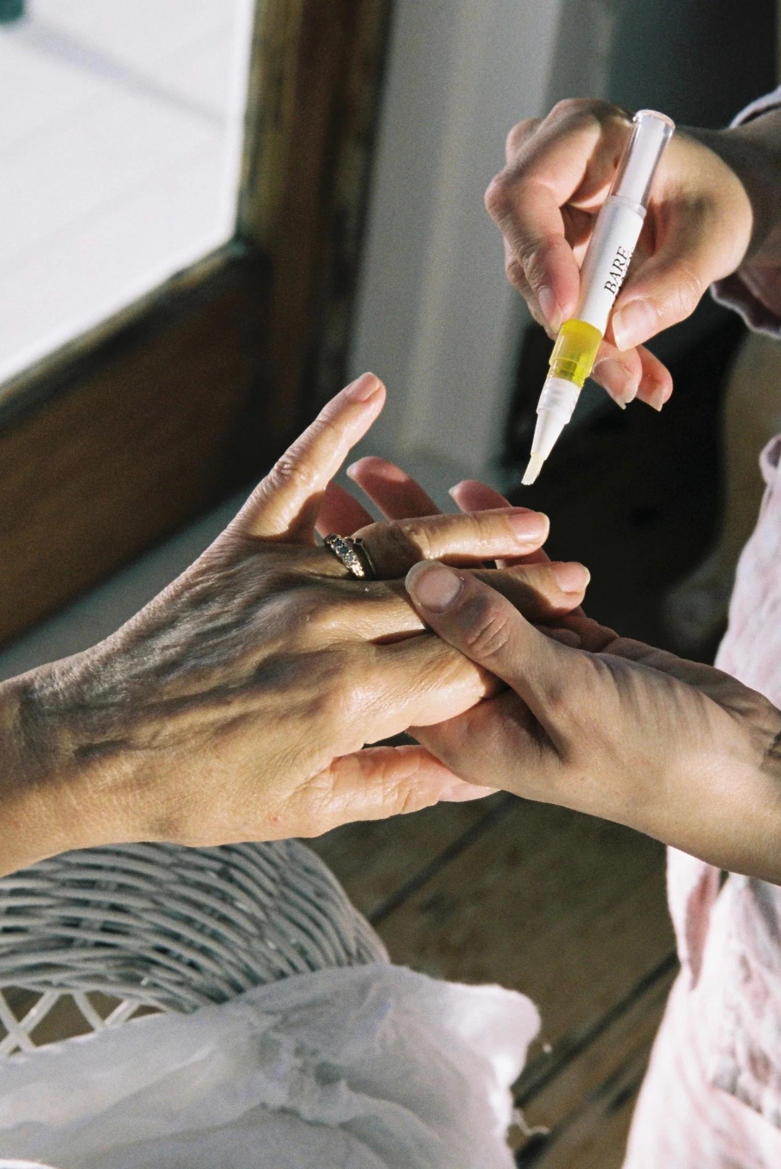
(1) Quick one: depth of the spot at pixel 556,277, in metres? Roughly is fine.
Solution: The spot at pixel 556,277 appears at a camera distance of 0.65 metres.
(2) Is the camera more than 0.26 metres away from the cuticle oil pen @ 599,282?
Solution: yes
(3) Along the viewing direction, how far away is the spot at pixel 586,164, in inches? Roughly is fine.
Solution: The estimated depth of the spot at pixel 586,164 from the camera is 27 inches.
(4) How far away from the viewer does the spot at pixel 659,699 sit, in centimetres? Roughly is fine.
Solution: The spot at pixel 659,699 appears at a camera distance of 61 centimetres.
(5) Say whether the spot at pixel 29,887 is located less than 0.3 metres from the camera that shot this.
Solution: no
